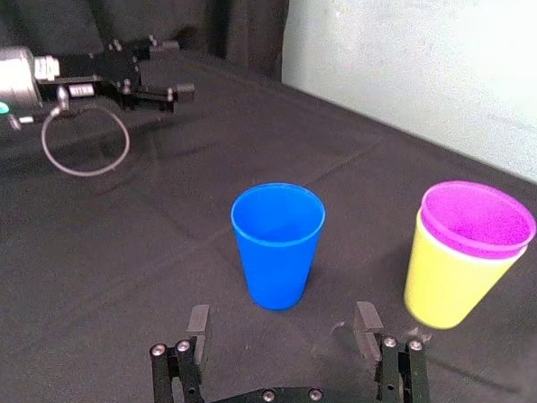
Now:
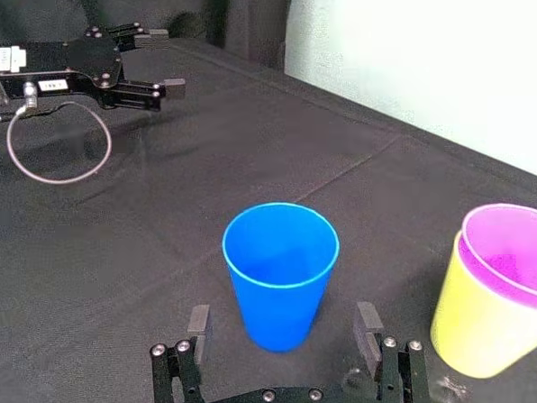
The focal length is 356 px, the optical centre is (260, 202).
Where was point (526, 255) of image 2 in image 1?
[477, 225]
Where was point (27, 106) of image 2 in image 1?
[60, 109]
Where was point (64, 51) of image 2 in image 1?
[90, 62]
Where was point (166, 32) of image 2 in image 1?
[177, 45]
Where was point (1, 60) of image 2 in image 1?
[38, 70]
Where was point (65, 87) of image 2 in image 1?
[91, 92]
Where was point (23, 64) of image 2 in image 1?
[57, 73]
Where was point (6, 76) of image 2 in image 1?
[43, 83]
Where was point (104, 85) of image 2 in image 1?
[126, 90]
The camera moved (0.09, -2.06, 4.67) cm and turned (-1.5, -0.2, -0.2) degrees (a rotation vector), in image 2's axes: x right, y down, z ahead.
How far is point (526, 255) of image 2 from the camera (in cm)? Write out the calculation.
In image 1: (477, 225)
Lens distortion: small
With the camera's turn undone = (477, 225) rotated by (1.5, 0.2, 0.2) degrees = (478, 216)
Disparity in x = 478 - 526 = -48 px
Pixels from centre = 478 - 260 = 218 px
Depth = (focal length × move right - pixels from centre × move ahead) / disparity = (356 × 0.09 - 218 × 4.67) / (-48) = (32.04 - 1018.06) / (-48) = -986.02 / (-48) = 20.5 cm
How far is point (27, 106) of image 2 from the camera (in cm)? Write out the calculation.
In image 1: (60, 109)
Lens distortion: small
With the camera's turn undone = (60, 109) rotated by (1.5, 0.2, 0.2) degrees = (61, 98)
Disparity in x = 61 - 27 = 34 px
Pixels from centre = 61 - 260 = -199 px
Depth = (focal length × move right - pixels from centre × move ahead) / disparity = (356 × 0.09 - (-199) × 4.67) / 34 = (32.04 - (-929.33)) / 34 = 961.37 / 34 = 28.3 cm
